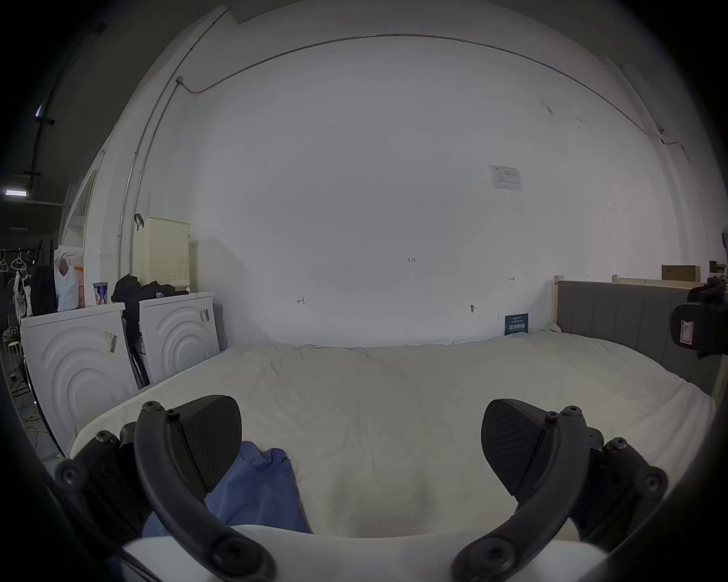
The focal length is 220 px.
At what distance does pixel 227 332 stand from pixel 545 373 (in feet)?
5.801

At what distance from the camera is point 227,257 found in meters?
1.276

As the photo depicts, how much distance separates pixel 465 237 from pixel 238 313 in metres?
1.499

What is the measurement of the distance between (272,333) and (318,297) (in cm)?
39.1

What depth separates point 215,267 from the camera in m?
1.292

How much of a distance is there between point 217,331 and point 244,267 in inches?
21.03

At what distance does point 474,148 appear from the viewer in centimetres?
105.7

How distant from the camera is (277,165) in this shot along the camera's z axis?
118.8cm

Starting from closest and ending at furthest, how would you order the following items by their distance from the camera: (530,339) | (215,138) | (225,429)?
(225,429) → (530,339) → (215,138)

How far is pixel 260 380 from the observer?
70.6 cm

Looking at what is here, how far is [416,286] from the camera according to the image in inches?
45.48

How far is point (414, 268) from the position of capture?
1151mm

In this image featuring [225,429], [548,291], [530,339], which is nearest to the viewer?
[225,429]

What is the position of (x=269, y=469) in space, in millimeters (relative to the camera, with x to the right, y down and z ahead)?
(-185, 345, 300)

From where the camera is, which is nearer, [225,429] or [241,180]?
[225,429]

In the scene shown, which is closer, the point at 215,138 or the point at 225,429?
the point at 225,429

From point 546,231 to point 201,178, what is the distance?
2567mm

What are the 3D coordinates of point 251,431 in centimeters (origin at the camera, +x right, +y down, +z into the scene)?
(-28.2, 34.8, 42.0)

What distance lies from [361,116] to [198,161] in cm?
140.3

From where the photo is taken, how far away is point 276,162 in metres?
1.187

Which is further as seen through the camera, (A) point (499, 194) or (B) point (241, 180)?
(B) point (241, 180)

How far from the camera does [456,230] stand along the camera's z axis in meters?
1.114

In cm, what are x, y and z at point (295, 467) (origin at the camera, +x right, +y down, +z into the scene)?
(-13.8, 35.1, 32.4)
